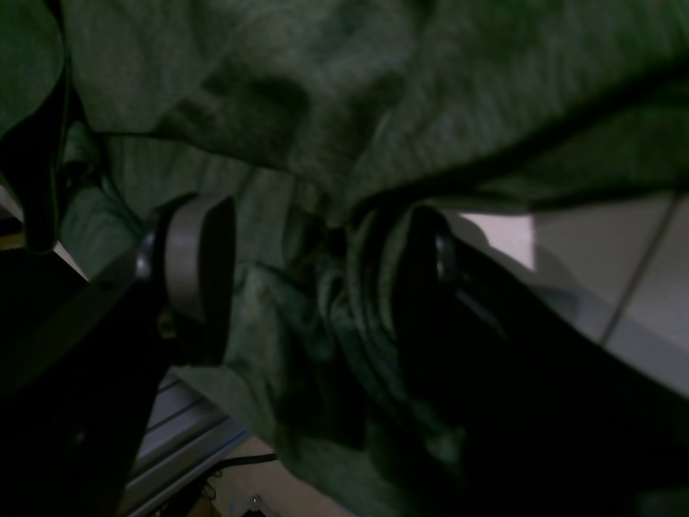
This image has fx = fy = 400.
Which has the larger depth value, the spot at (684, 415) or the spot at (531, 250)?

Between the spot at (684, 415) and the spot at (531, 250), the more distant from the lens is the spot at (531, 250).

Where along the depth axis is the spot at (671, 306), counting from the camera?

Seen from the camera, the spot at (671, 306) lies at a depth of 3.0 inches.

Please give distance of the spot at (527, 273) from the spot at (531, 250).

Measured in 3D, the distance from the spot at (527, 273) to the spot at (531, 250) is 0.2 inches.

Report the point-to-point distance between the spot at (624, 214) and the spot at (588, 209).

The direct distance between the spot at (624, 214) and the spot at (588, 209) works out to 0.2 inches.

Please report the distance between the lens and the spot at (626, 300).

The distance between the lens and the spot at (626, 300) is 3.2 inches.

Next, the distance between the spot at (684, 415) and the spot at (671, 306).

The vector from the spot at (684, 415) to the spot at (671, 306) has a length of 1.2 inches.

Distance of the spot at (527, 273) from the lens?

The range from the camera to the spot at (527, 273) is 3.3 inches.

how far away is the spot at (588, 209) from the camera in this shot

The spot at (588, 209) sits 3.0 inches from the camera.

